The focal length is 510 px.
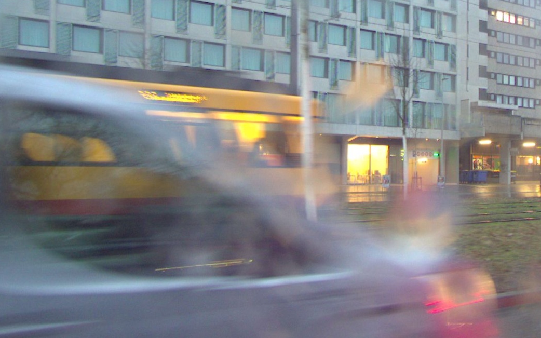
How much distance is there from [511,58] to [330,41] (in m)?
71.2

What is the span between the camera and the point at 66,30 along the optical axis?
114 ft

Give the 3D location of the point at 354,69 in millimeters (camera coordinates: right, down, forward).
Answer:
(7321, -8197, 43204)

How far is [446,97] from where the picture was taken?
47.6 m

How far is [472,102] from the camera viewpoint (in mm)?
56307

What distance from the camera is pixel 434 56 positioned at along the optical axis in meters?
46.6

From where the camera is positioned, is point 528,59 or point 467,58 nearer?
point 467,58

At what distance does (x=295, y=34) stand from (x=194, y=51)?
33.2 meters

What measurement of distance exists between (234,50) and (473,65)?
35.8 m

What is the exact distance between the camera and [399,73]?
65.0 ft

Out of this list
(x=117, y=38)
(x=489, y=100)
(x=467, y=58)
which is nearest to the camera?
(x=117, y=38)

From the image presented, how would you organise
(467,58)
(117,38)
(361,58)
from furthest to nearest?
(467,58) > (361,58) > (117,38)

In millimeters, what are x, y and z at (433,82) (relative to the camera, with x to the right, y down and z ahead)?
(15482, -7835, 46759)

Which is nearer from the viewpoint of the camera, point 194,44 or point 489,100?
point 194,44

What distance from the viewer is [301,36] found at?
5930 mm

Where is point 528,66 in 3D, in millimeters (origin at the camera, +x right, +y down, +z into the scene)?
(36678, -14069, 68489)

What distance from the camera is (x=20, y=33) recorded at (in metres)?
34.1

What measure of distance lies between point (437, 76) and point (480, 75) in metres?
17.9

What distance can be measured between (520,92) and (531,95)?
268cm

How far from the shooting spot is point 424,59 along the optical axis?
4644cm

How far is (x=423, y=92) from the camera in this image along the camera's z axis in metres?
46.3

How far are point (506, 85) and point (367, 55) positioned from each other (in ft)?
110

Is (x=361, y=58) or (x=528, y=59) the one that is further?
(x=528, y=59)
